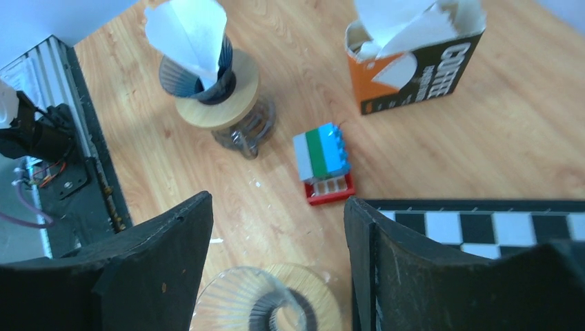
Input: What's the straight-line gap from fingertip to the filter at <181, 84>?
Options: 36.2 inches | 65.3 inches | 20.1 inches | 11.1 inches
Output: 11.1 inches
Input: how far sideways is the checkerboard at <490, 229> from the tool tip
Options: 9.1 inches left | 9.1 inches right
Output: 9.1 inches right
Input: How far does the arm still need to advance before the fingertips are even with the checkerboard at <490, 229>?
Options: 9.6 inches | 2.9 inches | 5.2 inches
Output: 2.9 inches
